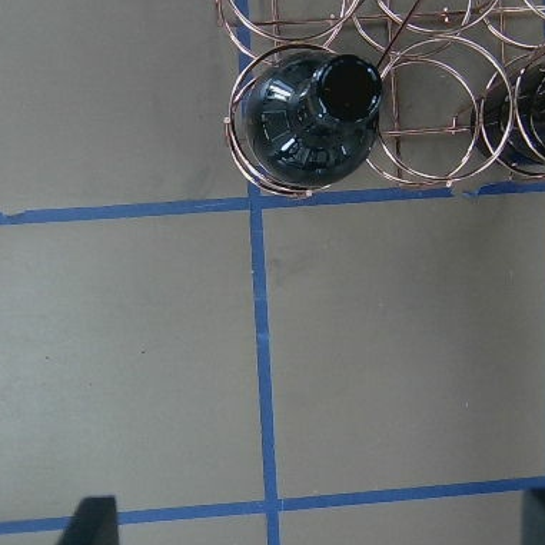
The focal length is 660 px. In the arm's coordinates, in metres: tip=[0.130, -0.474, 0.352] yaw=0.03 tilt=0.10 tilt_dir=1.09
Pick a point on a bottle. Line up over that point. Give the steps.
Bottle: pixel (312, 105)
Spot straight below the gripper: (262, 332)
Gap right in the picture ≈ 0.012 m
Gap up in the picture ≈ 0.119 m
Picture right, in the arm's axes = (cos(yaw), sin(yaw)) = (cos(0.03), sin(0.03)) = (1.000, 0.030)
Picture up, in the arm's axes = (-sin(yaw), cos(yaw)) = (-0.030, 1.000)
Move = gap right × picture right + gap up × picture up = 0.012 × (1.000, 0.030) + 0.119 × (-0.030, 1.000) = (0.008, 0.119) m
Goal = tip + move = (0.130, -0.474) + (0.008, 0.119) = (0.138, -0.355) m
Length of the move = √(0.008² + 0.119²) = 0.119 m
Lined up to begin with (within 0.02 m)? 0.119 ≥ 0.02, so no
